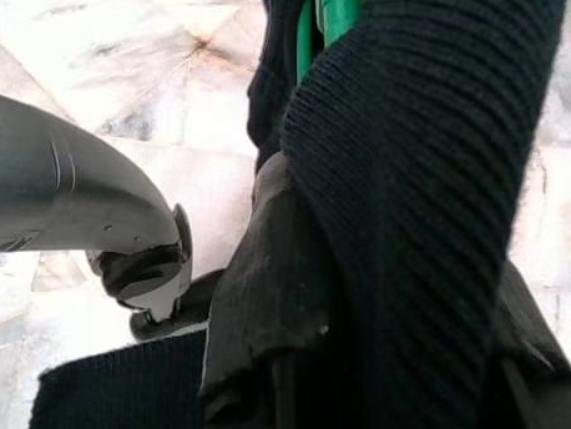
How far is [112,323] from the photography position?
0.838 meters

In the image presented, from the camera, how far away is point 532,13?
0.080m

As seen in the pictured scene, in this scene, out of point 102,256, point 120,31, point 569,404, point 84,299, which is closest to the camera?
point 569,404

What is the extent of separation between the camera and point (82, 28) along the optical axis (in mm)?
1064

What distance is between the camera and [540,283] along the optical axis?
78.3 centimetres

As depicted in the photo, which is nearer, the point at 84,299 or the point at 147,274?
the point at 147,274

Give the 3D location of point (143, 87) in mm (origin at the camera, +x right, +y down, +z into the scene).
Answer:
(-280, -250, 988)

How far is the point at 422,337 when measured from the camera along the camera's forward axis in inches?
3.06

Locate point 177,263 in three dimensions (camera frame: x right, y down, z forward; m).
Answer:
(-0.100, 0.045, 0.464)

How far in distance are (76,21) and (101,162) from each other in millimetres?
894

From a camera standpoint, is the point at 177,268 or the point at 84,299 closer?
the point at 177,268

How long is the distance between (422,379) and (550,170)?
2.980ft

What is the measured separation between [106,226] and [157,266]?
0.312ft

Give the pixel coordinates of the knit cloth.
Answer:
(428, 161)

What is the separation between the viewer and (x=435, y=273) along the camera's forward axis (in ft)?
0.256

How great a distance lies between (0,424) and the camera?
0.789 metres

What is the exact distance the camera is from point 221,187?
0.885m

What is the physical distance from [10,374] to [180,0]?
0.800 meters
